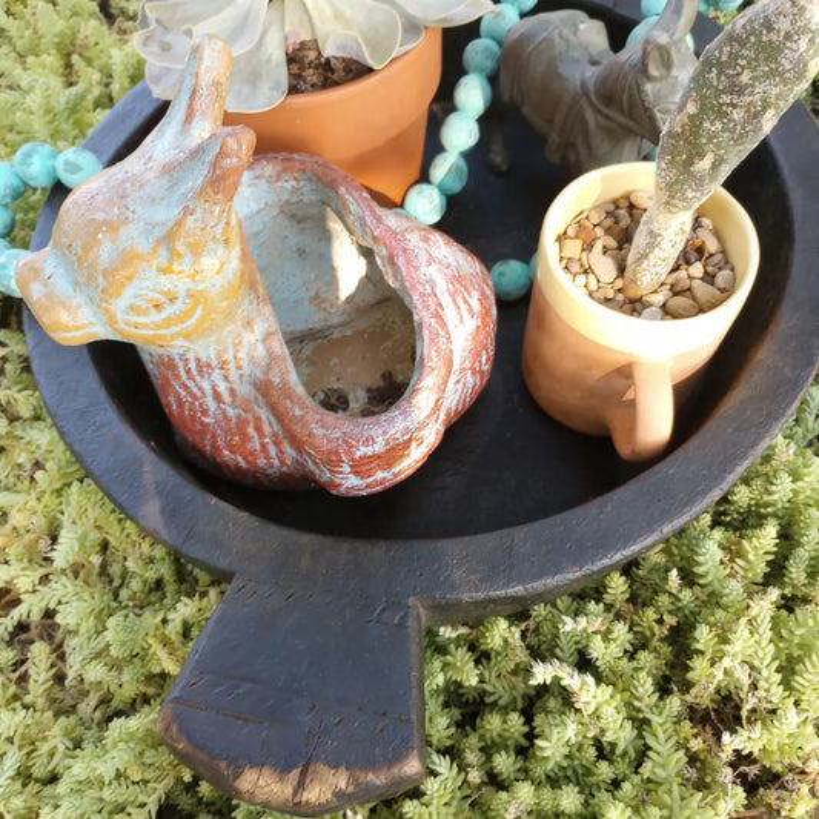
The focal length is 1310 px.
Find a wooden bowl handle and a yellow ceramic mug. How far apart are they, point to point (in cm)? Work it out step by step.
Wooden bowl handle: pixel (301, 699), depth ≈ 41.3 cm
Yellow ceramic mug: pixel (615, 344), depth ≈ 46.1 cm
Offset in the image plane ≈ 15.6 cm
Depth offset = 46.1 - 41.3 = 4.8 cm
Straight-line distance = √(offset in the image plane² + depth offset²) = √(15.6² + 4.8²) = 16.3 cm
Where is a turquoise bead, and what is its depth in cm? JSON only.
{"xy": [76, 166], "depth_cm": 51.8}
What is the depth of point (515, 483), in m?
0.517
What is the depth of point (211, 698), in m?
0.415
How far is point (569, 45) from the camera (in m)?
0.540
